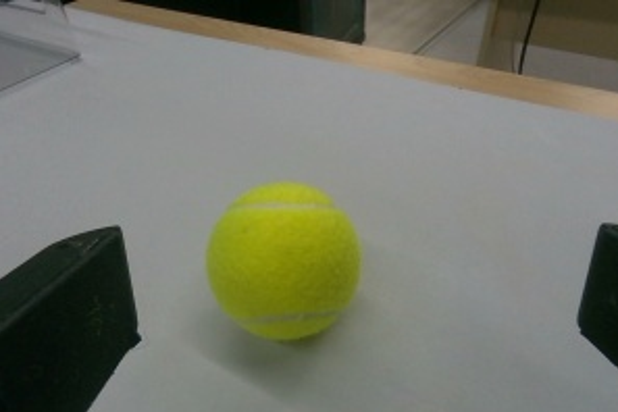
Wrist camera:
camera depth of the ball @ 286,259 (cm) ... 16.8
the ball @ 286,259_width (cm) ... 6.2
